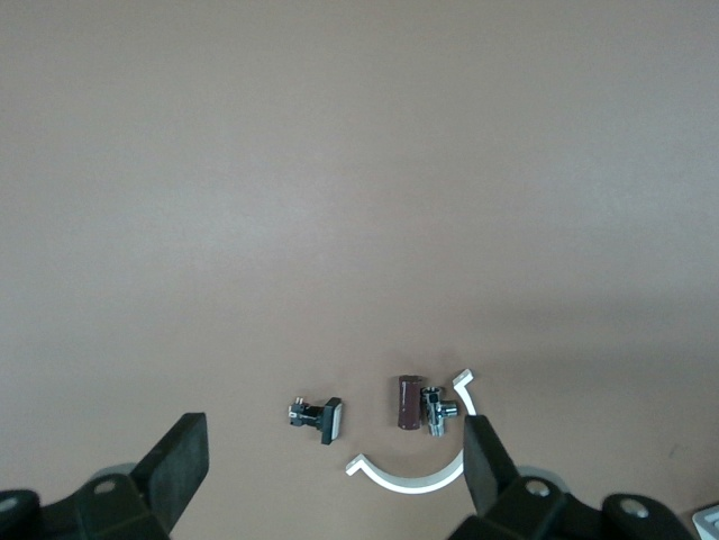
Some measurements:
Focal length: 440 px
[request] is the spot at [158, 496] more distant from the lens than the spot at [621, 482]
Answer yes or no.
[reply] no
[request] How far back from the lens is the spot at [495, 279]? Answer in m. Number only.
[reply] 0.544
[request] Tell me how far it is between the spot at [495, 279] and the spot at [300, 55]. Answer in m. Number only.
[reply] 0.374
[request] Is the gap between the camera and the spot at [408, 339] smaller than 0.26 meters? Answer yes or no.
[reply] no
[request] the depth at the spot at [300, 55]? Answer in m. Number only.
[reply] 0.547
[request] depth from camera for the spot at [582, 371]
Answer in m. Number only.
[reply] 0.541
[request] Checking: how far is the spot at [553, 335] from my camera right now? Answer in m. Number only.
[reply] 0.542
